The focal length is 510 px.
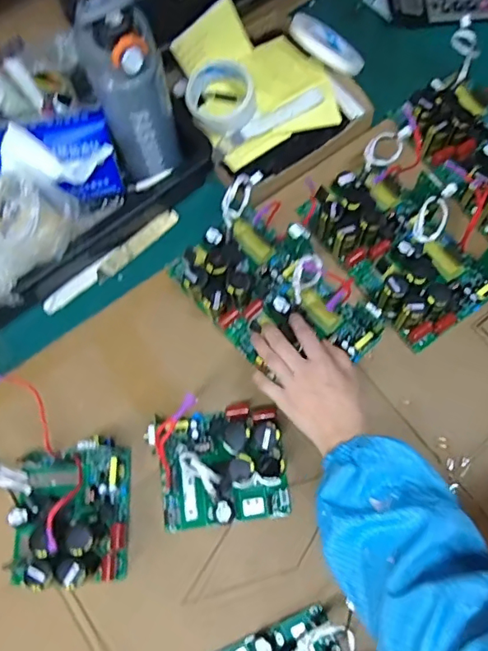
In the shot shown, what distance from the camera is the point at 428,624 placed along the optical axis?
1.097 feet

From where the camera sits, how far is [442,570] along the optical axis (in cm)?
37.2

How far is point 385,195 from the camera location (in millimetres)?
658

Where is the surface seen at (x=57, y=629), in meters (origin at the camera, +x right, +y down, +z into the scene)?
(-0.216, 0.353, 0.593)

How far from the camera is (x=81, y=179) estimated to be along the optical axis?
0.577m

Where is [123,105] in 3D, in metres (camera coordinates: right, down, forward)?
(-0.125, -0.230, 0.549)

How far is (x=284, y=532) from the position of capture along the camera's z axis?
0.543m

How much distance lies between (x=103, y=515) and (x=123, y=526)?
2.5cm

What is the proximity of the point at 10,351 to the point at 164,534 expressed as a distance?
0.310 m

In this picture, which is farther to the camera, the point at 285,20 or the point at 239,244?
the point at 285,20

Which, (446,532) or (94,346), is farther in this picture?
(94,346)

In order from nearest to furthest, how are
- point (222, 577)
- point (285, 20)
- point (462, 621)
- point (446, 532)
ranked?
point (462, 621), point (446, 532), point (222, 577), point (285, 20)

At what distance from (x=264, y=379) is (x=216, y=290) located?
4.96 inches

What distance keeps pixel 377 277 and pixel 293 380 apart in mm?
190

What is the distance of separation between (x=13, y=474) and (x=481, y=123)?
726mm

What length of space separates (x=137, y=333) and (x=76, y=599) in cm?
29.3

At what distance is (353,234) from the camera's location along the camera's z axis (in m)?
0.593

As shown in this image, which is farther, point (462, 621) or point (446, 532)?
point (446, 532)

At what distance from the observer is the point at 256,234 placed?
0.648m

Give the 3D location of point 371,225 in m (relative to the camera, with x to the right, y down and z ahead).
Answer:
(0.151, -0.118, 0.595)

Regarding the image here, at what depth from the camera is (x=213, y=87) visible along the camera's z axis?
714 millimetres

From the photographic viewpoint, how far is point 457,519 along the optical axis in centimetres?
39.2

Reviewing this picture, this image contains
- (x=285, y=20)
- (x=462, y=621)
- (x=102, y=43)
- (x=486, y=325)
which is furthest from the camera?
(x=285, y=20)
